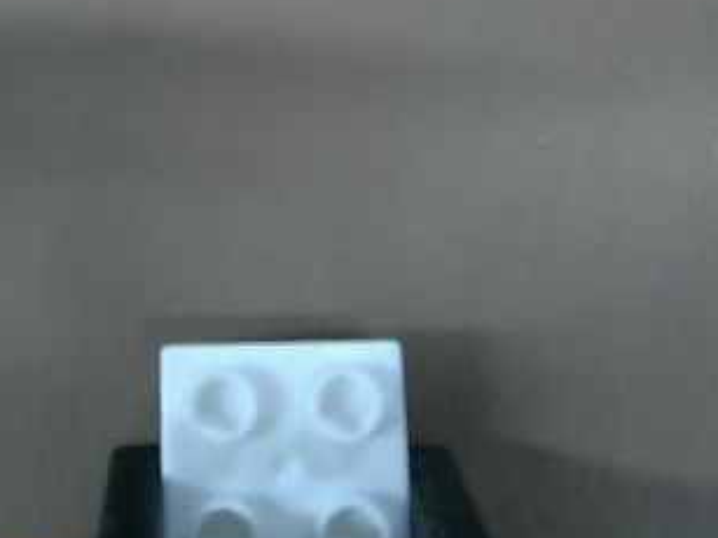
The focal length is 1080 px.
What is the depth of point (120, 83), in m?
0.18
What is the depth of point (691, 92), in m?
0.17
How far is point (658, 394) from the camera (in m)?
0.16
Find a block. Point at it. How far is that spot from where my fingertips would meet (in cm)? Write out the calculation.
Where the fingertips would meet: pixel (291, 505), depth ≈ 16.0 cm
Block: pixel (281, 433), depth ≈ 14.5 cm
Forward = object depth − fingertip depth = 14.5 − 16.0 = -1.5 cm
Right of the fingertips ≈ -0.2 cm
Down from the fingertips ≈ -1.5 cm
Total distance = √(forward² + right² + down²) = √((-1.5)² + (-0.2)² + (-1.5)²) = 2.1 cm
